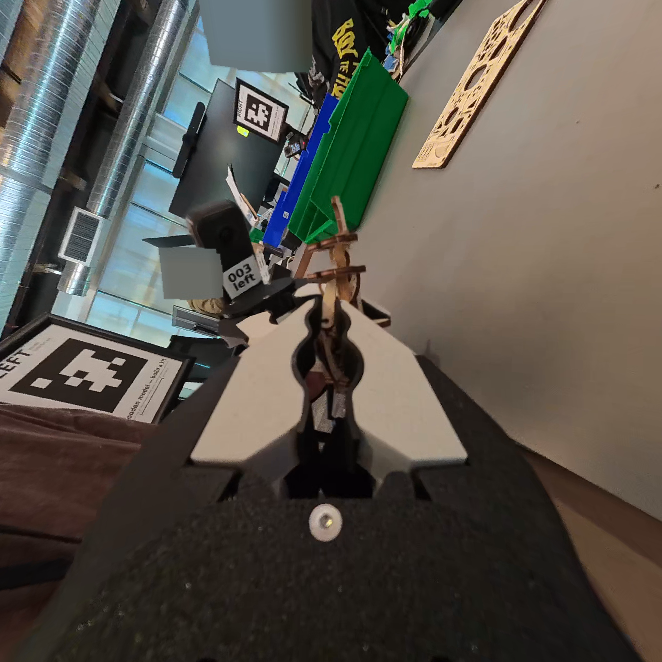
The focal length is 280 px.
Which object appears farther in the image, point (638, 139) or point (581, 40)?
point (581, 40)

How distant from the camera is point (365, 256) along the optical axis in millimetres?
435

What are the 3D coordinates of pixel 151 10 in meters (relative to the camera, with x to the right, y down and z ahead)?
(-2.392, -4.269, 3.695)

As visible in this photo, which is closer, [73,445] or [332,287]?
[332,287]

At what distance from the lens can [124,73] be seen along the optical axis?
3783mm

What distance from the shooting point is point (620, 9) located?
0.606 feet

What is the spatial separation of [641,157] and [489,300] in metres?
0.099

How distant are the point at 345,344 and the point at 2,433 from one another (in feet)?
1.137

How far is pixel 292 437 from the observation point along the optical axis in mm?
69

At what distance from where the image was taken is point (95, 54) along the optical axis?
2635 millimetres

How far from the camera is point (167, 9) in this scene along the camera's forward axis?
11.802ft

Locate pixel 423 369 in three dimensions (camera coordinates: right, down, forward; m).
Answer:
(0.030, 0.012, 0.090)

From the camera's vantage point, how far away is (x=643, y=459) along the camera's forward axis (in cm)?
10.6

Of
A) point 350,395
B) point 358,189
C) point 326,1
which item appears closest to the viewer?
point 350,395

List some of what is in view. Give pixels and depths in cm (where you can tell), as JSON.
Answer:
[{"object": "model", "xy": [338, 258], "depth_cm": 15.7}, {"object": "thin pale wooden strip", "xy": [328, 302]}]

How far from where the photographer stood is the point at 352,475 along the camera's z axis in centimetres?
22.7

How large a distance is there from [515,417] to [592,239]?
0.345ft
